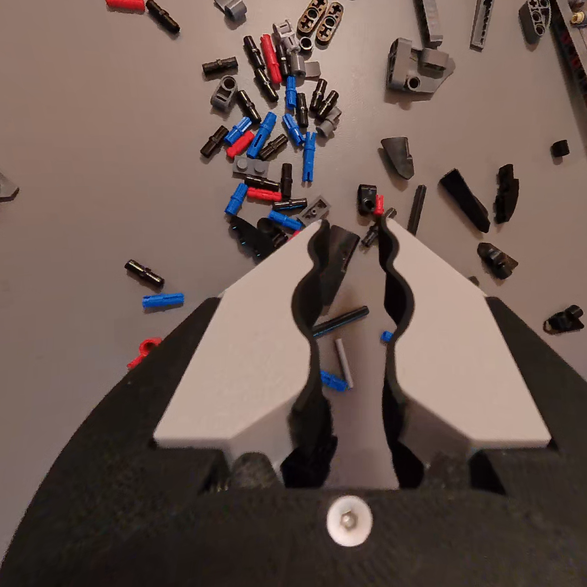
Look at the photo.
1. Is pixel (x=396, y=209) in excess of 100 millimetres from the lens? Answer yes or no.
yes
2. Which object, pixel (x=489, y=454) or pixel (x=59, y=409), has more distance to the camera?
pixel (x=59, y=409)
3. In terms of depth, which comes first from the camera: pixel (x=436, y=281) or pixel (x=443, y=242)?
pixel (x=436, y=281)
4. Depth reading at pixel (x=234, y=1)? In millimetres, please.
174 millimetres
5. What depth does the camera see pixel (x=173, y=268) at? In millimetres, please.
181 millimetres
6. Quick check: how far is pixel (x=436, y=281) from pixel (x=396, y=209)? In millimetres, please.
104 millimetres
